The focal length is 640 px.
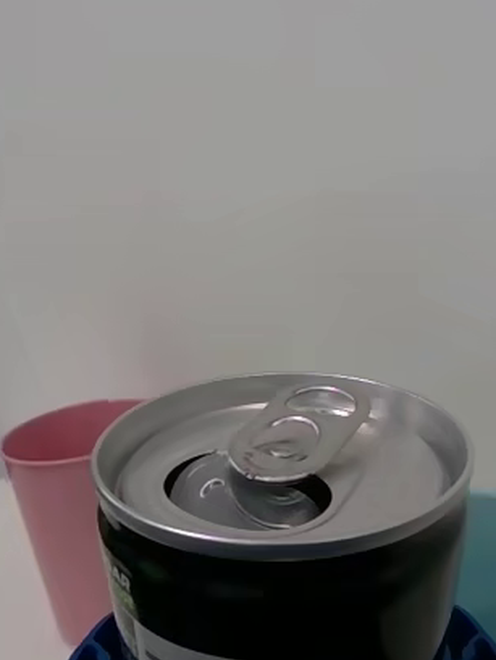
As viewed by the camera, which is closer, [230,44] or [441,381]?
[441,381]

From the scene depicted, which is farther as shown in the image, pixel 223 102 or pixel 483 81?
pixel 223 102

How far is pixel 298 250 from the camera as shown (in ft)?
1.64

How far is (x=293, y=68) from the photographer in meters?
0.47

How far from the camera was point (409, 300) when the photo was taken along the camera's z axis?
439 millimetres

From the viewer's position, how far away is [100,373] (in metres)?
0.75

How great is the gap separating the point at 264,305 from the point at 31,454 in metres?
0.30

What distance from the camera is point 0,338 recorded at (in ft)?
2.99

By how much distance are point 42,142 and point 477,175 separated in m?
0.49

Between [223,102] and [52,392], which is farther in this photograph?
[52,392]

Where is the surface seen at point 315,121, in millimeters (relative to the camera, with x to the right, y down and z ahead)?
(49, -147, 466)

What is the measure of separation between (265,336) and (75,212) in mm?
283

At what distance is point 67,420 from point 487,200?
1.610ft

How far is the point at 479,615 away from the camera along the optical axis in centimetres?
41.9

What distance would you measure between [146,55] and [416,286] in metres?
0.32

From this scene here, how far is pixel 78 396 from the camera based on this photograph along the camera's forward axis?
2.634 ft

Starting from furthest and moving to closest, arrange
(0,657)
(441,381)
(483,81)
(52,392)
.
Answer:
(52,392)
(0,657)
(441,381)
(483,81)

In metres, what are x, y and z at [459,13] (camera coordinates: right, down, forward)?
(0.124, -0.184, 0.384)

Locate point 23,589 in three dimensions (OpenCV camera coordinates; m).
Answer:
(-0.271, 0.313, 0.746)

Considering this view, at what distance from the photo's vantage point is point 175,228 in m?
0.59

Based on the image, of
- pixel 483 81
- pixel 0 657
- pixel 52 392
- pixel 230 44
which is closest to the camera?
pixel 483 81

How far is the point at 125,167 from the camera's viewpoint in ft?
2.05
